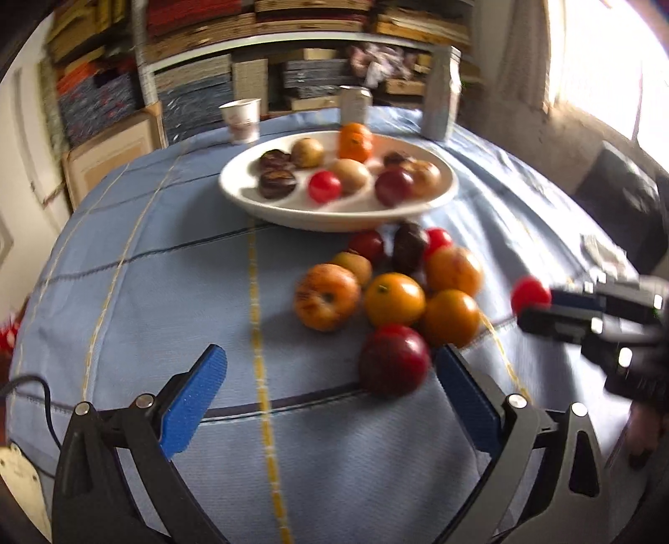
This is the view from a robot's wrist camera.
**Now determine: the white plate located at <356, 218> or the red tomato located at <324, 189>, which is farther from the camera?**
the red tomato

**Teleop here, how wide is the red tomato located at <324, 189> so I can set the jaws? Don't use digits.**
three centimetres

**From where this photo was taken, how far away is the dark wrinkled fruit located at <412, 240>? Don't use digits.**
seventeen centimetres

